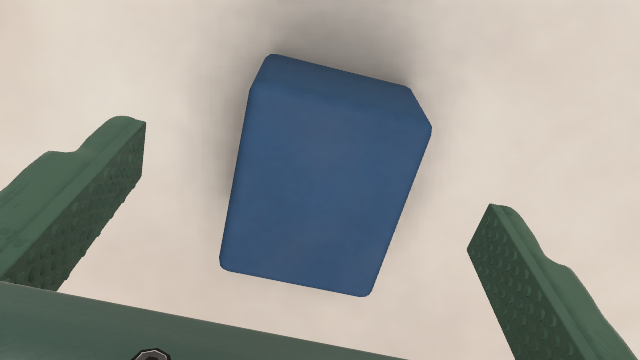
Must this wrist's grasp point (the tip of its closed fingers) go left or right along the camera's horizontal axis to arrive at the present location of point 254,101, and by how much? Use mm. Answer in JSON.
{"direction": "left", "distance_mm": 26}

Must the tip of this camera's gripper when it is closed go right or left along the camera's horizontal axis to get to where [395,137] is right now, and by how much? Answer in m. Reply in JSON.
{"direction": "right", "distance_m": 0.033}

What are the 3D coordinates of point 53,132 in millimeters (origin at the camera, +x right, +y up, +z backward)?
(-149, 27, -263)

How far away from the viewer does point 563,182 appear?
0.275m

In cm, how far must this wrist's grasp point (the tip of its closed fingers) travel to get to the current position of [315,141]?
5.0

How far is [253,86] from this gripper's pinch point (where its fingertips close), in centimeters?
6.3

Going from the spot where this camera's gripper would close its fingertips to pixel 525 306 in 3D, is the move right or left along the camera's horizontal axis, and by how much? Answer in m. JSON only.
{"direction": "right", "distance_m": 0.054}

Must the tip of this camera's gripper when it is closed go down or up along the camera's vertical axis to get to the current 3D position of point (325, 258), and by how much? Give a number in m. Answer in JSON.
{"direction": "down", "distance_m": 0.035}

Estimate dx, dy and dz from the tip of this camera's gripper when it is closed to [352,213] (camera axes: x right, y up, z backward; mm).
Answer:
(16, -12, -63)

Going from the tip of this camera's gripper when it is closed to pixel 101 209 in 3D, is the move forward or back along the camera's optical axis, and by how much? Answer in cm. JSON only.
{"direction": "back", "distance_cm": 3.3}

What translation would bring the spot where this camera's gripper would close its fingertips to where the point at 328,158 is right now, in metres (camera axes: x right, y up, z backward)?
(0.004, 0.012, -0.050)

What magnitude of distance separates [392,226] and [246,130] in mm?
80

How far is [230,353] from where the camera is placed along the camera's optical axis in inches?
2.37

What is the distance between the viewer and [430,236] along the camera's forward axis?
293 millimetres

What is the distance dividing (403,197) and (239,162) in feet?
0.246

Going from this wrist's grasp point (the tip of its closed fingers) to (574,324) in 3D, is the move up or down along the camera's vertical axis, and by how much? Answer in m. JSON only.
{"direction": "down", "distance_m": 0.030}

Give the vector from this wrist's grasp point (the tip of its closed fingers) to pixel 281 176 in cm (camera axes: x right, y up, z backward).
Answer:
(-1.6, 0.5, -5.4)

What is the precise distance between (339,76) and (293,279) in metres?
0.102

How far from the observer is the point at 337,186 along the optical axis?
0.686ft

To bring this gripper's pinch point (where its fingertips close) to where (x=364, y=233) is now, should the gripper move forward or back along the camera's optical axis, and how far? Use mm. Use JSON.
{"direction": "forward", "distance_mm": 68}
